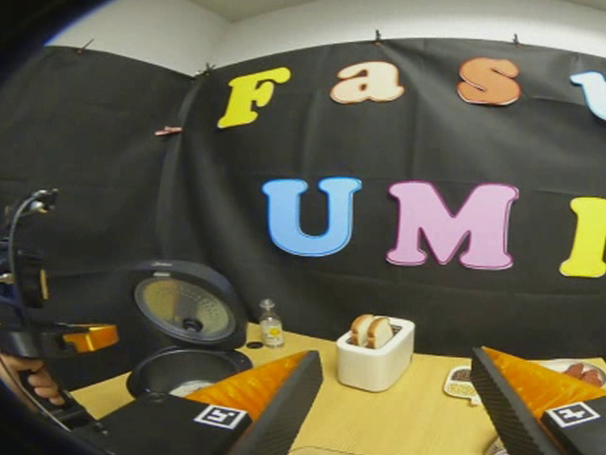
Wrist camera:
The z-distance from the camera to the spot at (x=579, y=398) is 4.4 cm.
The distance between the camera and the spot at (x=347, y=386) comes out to 58.4 cm.
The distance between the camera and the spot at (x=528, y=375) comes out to 7.6 cm.
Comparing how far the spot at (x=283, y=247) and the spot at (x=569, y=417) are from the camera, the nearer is the spot at (x=569, y=417).
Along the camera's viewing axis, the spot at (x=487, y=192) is 61.6 cm out.
